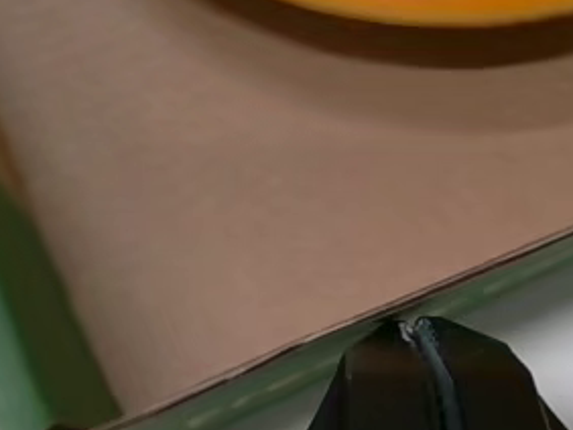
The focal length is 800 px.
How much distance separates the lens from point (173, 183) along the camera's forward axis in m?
0.151

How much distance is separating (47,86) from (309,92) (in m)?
0.051

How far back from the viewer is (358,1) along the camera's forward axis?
0.472ft

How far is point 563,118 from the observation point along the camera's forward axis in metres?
0.154

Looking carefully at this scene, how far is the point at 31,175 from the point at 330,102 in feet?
0.189

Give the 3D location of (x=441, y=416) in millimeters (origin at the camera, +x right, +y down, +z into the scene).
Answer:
(15, 19, 73)

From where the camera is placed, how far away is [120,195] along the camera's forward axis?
15.0cm

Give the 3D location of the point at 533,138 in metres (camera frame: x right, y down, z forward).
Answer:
(0.048, -0.015, 0.152)

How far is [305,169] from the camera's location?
15.1cm

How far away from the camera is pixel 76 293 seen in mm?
141

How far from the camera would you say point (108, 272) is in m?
0.144

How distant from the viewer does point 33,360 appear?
9.7cm

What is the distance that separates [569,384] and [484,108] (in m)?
0.056

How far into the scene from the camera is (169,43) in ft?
0.531

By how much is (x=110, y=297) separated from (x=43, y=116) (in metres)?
0.039

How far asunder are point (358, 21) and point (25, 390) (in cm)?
10.3

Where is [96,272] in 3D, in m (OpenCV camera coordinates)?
(-0.034, 0.011, 0.144)
